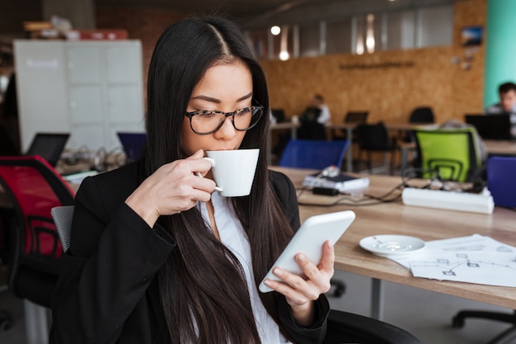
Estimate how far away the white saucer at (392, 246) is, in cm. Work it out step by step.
Edge pixels: (358, 244), (425, 244)
Real size ≈ 18.2 cm
Apparent size = 425 - 358 = 67 px
Focal length ≈ 490 px
Depth = focal length × real size / apparent size = 490 × 18.2 / 67 = 133.1 cm
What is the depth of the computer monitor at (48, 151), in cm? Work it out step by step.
Edge pixels: (68, 133), (53, 166)
Real size ≈ 22.1 cm
Apparent size = √((68 - 53)² + (166 - 133)²) = 36 px
Depth = focal length × real size / apparent size = 490 × 22.1 / 36 = 300.8 cm
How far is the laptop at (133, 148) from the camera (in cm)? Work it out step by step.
Edge pixels: (131, 132), (131, 161)
Real size ≈ 19.9 cm
Apparent size = 161 - 132 = 29 px
Depth = focal length × real size / apparent size = 490 × 19.9 / 29 = 336.2 cm
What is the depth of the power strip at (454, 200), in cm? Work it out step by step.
Edge pixels: (401, 193), (493, 202)
Real size ≈ 33.4 cm
Apparent size = √((493 - 401)² + (202 - 193)²) = 92 px
Depth = focal length × real size / apparent size = 490 × 33.4 / 92 = 177.9 cm
